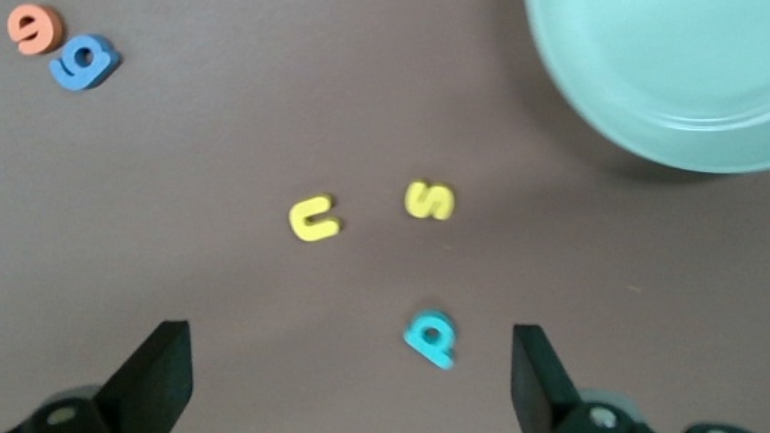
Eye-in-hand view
[request] If I flick the orange letter sideways toward whichever left-or-right border of the image is closest, does it go right or left?
[reply] Left
[request] To push the orange letter away from the gripper, which side of it should your hand go on, right or left, as seen from the camera?
[reply] Right
